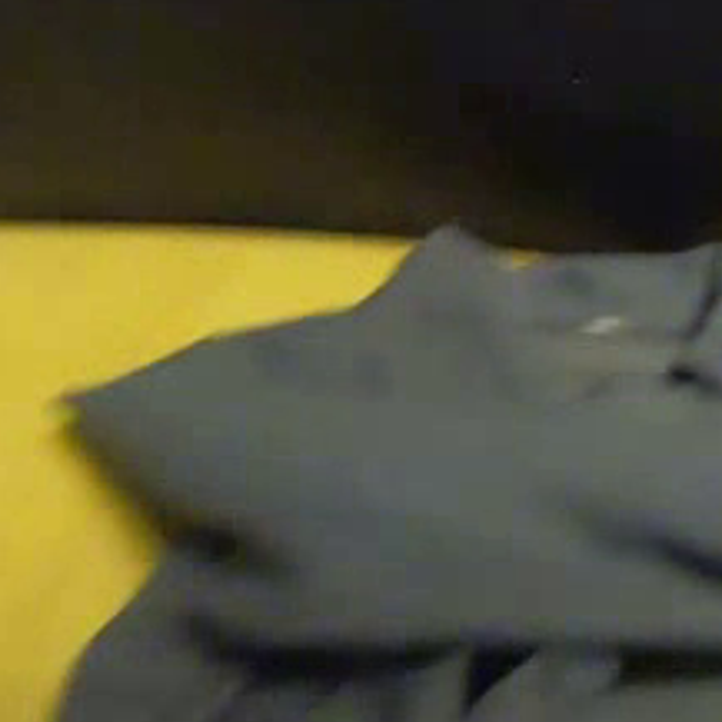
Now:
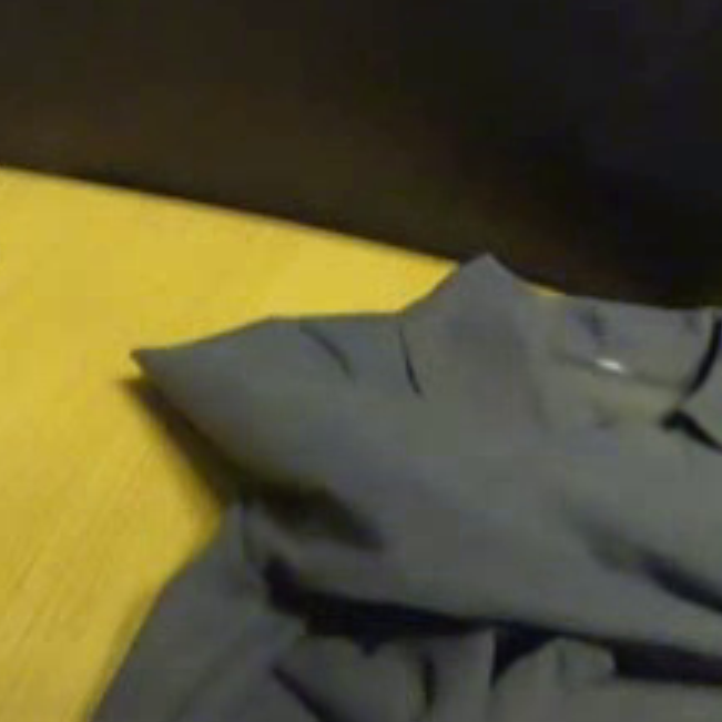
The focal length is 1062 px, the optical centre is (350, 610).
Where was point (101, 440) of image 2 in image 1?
[35, 498]
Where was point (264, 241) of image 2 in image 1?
[211, 254]
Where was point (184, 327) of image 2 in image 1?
[125, 360]
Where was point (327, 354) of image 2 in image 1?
[273, 365]
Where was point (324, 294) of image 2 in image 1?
[276, 300]
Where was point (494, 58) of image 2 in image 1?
[403, 14]
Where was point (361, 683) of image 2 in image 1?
out of view
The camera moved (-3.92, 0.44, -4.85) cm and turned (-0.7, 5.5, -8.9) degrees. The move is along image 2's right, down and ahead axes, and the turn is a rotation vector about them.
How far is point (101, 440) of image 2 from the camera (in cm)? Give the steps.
In image 1: (35, 498)
Lens distortion: too large to triangulate
Depth ≈ 40.0 cm
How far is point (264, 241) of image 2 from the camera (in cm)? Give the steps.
In image 1: (211, 254)
Lens distortion: too large to triangulate
Depth ≈ 57.9 cm
